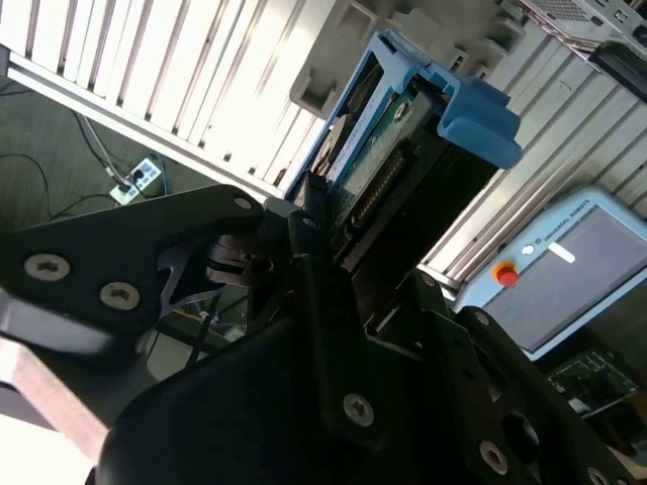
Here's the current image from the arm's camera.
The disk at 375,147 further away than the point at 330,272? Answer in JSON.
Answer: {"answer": true}
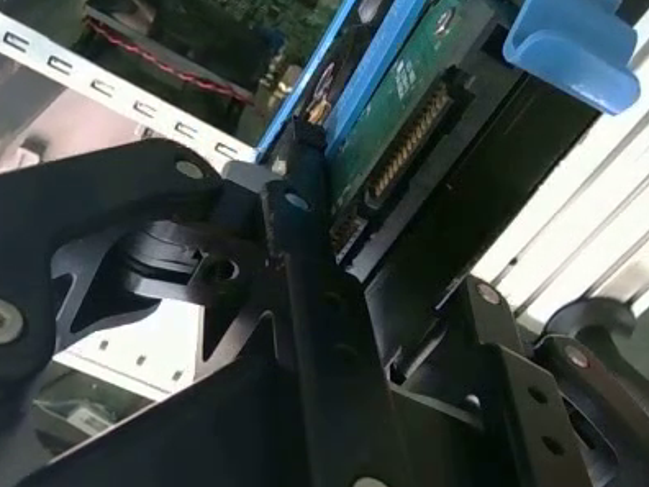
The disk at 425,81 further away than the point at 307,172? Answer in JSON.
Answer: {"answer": false}
